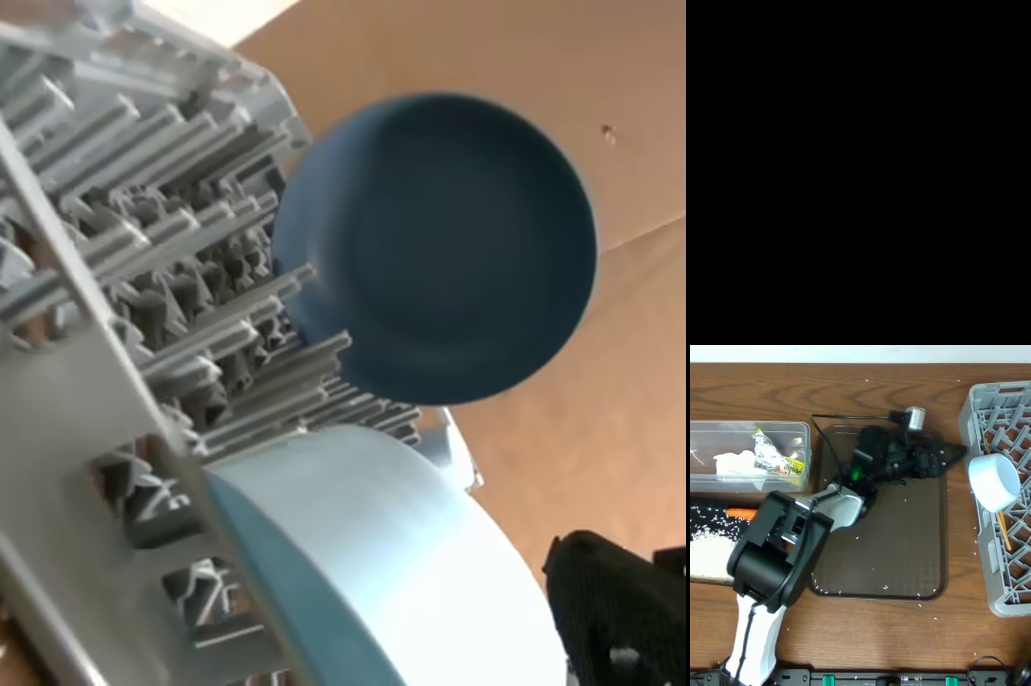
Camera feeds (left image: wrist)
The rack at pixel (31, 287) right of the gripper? nope
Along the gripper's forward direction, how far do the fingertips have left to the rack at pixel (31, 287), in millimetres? 89 mm
